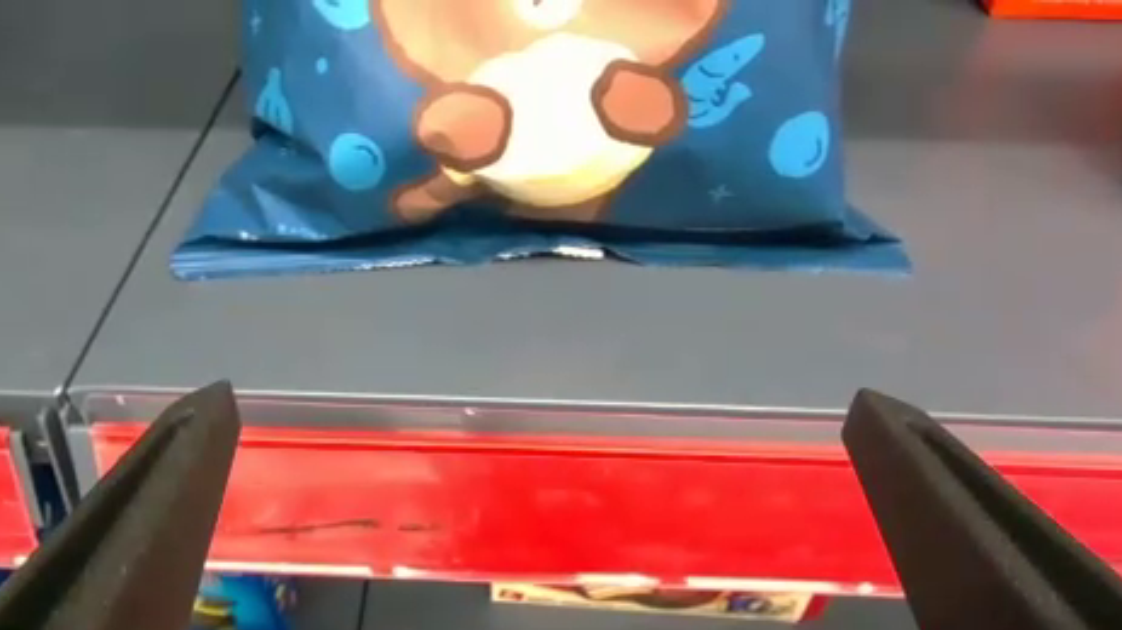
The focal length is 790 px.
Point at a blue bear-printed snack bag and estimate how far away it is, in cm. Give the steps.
Pixel: (485, 129)
Endpoints: (256, 138), (840, 130)
Apparent size = sqrt((840 - 256)^2 + (138 - 130)^2) = 584 px
Actual size ≈ 15.7 cm
Distance = focal length * actual size / apparent size = 790 * 15.7 / 584 = 21.2 cm
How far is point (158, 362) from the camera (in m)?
0.209
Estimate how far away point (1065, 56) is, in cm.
32.7
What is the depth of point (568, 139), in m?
0.204
